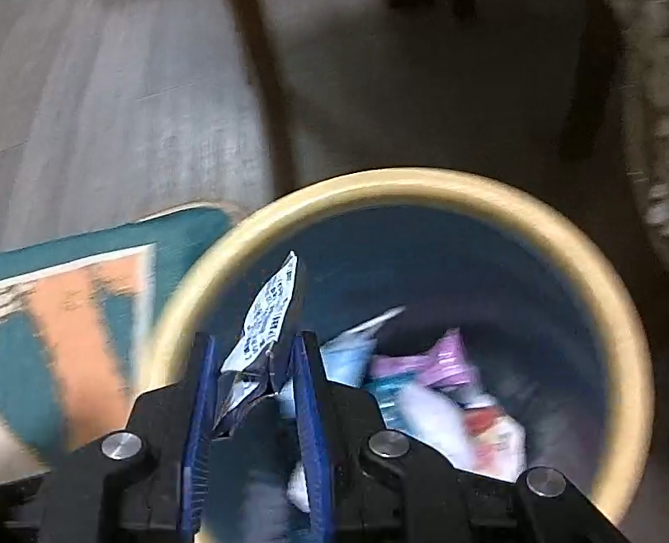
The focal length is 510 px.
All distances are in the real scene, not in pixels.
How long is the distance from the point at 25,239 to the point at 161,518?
2.492 ft

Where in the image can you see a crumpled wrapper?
[266, 333]

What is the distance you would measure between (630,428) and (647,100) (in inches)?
6.28

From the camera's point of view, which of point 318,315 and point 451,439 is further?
point 318,315

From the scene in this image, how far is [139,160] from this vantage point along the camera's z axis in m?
0.712

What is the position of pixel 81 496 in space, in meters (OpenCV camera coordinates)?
(-0.034, 0.033, 0.061)

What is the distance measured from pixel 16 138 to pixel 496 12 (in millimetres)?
910

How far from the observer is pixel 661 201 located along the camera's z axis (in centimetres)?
22.6

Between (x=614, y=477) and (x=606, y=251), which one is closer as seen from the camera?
(x=614, y=477)

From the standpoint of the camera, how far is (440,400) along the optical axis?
0.369 meters

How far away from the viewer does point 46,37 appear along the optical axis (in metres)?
0.985

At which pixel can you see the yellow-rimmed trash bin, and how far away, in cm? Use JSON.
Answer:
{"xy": [620, 315], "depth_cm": 23.3}

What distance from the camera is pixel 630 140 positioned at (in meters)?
0.245

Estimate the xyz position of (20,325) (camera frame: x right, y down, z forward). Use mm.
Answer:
(-229, 44, 322)

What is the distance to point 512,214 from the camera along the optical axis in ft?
0.897

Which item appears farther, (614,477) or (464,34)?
(464,34)

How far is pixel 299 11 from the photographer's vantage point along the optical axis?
32.87 inches

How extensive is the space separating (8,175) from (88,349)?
2.124 ft

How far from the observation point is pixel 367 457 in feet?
0.252
